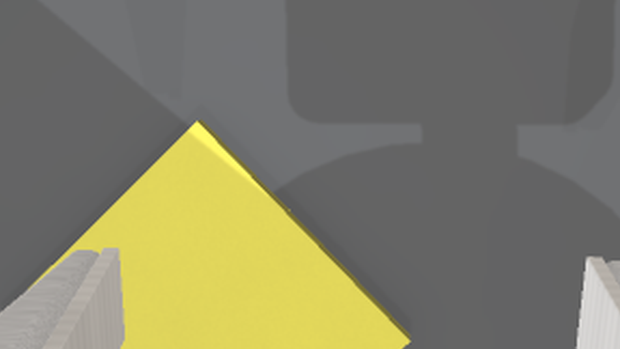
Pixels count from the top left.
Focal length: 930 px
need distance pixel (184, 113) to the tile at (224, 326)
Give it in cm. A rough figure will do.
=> 4 centimeters.
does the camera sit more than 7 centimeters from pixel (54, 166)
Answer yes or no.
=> Yes.
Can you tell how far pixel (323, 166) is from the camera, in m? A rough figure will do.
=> 0.17 meters.
